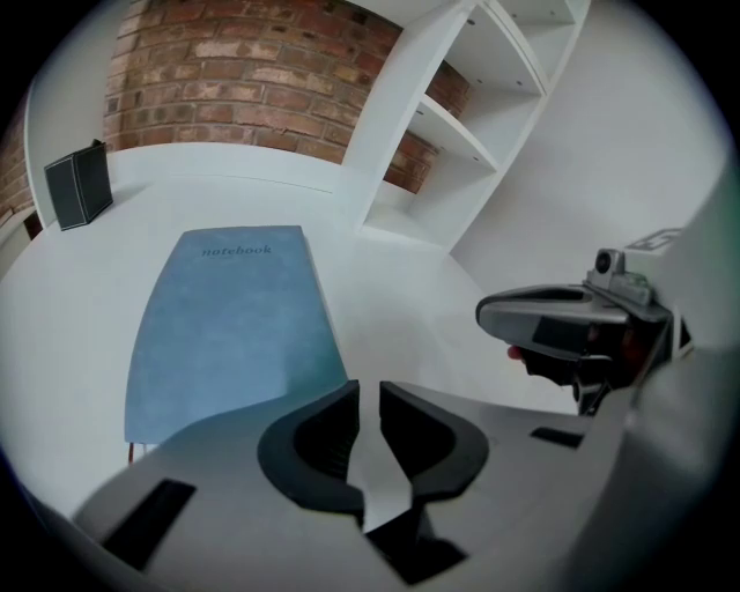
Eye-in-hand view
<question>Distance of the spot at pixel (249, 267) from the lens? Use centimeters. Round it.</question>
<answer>15 cm or so.</answer>
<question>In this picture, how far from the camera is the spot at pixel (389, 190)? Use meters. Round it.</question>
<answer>Somewhere near 0.50 m.</answer>
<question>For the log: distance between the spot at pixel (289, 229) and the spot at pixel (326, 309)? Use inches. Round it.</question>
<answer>Estimated: 5 in.</answer>
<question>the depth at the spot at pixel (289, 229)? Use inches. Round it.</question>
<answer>Somewhere near 8 in.</answer>
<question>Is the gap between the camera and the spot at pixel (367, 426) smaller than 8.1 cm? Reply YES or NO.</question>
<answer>NO</answer>
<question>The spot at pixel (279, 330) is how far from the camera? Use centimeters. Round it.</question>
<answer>Estimated at 12 cm.</answer>
